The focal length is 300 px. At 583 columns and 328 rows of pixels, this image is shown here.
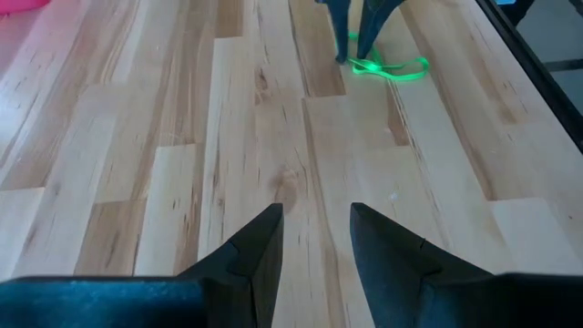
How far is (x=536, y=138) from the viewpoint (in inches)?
9.90

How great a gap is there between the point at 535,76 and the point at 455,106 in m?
0.094

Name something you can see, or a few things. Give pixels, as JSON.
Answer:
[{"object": "band", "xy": [401, 71]}]

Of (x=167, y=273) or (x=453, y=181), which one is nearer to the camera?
(x=167, y=273)

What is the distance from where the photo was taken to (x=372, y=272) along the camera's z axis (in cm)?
8.4

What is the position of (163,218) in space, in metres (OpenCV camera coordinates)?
(-0.099, 0.039, 0.225)

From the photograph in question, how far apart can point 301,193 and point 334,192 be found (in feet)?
0.084

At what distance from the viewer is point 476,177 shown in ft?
0.769

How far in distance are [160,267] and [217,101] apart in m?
0.155

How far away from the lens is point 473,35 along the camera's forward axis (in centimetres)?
32.0

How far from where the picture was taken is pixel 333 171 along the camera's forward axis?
0.792 ft

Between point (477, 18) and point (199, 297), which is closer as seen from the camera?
point (199, 297)

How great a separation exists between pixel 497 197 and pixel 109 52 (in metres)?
0.404

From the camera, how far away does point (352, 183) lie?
0.235 metres

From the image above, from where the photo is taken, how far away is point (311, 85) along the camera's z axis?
29.0cm

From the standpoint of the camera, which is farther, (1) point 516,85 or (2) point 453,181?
(1) point 516,85

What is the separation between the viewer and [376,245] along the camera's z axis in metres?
0.081

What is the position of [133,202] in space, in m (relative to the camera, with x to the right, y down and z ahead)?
(-0.126, 0.029, 0.232)
